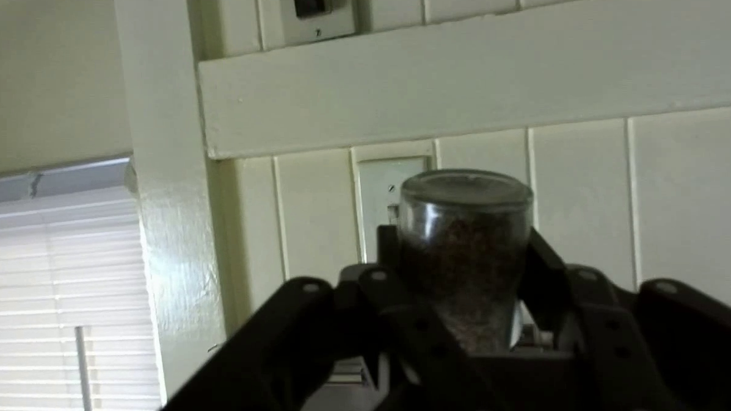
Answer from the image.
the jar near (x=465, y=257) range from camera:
13.1 centimeters
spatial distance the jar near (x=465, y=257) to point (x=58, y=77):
71.8 centimeters
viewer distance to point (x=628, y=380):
7.8 centimeters
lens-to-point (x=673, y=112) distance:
37.2 centimeters
